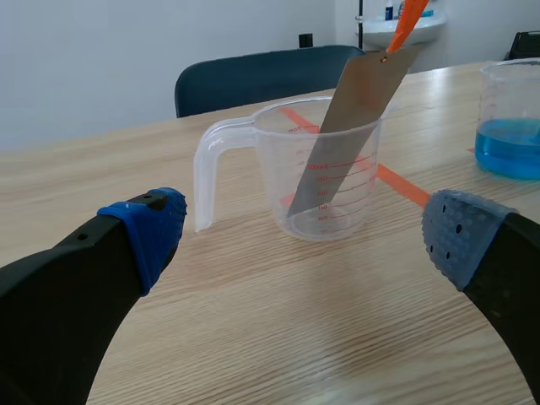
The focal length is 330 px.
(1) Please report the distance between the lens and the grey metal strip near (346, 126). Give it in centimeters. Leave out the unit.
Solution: 18.9
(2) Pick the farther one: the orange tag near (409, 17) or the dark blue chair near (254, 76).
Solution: dark blue chair
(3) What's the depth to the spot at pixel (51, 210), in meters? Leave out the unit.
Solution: 0.333
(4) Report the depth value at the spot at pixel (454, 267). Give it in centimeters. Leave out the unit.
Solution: 10.0
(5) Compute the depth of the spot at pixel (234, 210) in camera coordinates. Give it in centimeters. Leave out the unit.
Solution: 29.5
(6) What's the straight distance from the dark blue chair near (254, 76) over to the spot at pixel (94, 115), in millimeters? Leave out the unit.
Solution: 787
